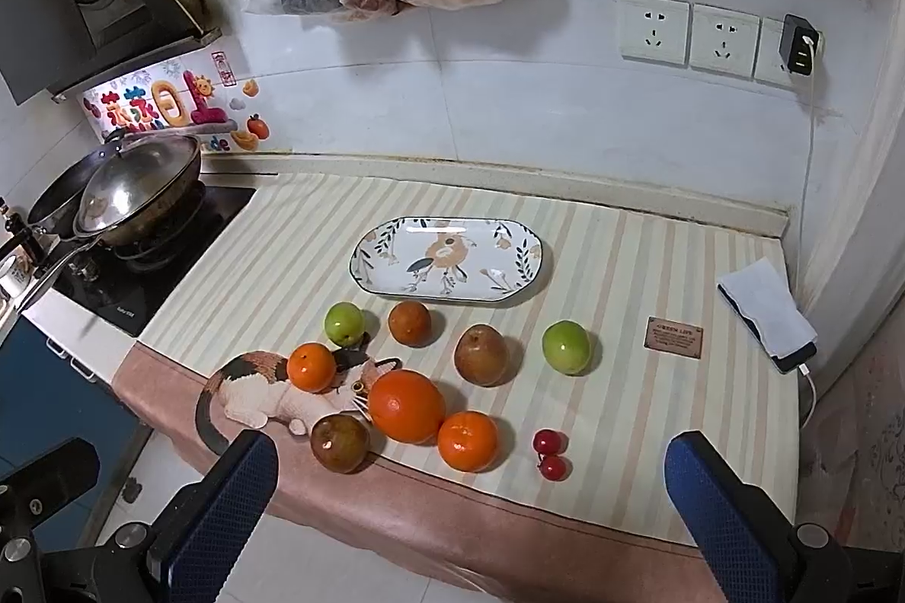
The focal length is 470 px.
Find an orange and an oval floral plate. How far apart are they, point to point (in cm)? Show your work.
Orange: pixel (407, 409), depth ≈ 47.2 cm
Oval floral plate: pixel (411, 255), depth ≈ 69.3 cm
Offset across the image ≈ 18.0 cm
Depth offset = 69.3 - 47.2 = 22.1 cm
Distance = sqrt(offset across the image^2 + depth offset^2) = sqrt(18.0^2 + 22.1^2) = 28.5 cm
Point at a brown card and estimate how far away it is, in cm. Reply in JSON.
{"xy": [673, 337], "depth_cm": 54.9}
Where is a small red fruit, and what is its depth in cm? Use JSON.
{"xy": [551, 465], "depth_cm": 45.5}
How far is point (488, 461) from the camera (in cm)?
45.6
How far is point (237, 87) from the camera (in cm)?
79.1
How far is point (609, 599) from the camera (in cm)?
37.0
